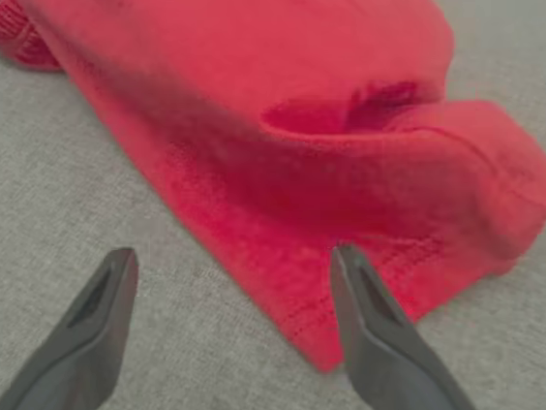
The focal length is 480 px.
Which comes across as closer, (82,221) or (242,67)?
(242,67)

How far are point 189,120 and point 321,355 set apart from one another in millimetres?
75

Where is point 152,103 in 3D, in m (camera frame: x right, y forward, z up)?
(-0.038, 0.145, 0.031)

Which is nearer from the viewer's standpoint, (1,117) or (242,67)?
(242,67)

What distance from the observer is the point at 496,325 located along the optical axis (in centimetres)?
14.7

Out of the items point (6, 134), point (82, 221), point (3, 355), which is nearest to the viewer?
point (3, 355)

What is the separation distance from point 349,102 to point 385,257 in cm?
4.5

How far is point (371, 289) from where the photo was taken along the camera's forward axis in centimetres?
9.5

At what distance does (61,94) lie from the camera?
201 mm

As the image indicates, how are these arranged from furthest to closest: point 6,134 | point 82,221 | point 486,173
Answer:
point 6,134, point 82,221, point 486,173

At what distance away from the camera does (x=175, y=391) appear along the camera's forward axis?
0.447 ft

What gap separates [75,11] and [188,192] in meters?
0.069

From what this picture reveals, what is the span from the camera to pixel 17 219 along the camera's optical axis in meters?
0.167

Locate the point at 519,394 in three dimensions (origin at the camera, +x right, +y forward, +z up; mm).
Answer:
(65, 137, -50)

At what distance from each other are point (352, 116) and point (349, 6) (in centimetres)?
3.7

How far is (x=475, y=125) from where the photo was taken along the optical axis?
4.84 inches

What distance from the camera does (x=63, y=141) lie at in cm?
18.6

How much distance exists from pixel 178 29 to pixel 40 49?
109 millimetres

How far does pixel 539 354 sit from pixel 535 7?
19.0 cm

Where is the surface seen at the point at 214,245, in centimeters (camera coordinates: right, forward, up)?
(-1.9, 15.4, -1.3)

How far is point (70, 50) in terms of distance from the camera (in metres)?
0.164

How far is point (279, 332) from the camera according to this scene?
145 millimetres

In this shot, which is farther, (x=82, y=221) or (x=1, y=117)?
(x=1, y=117)
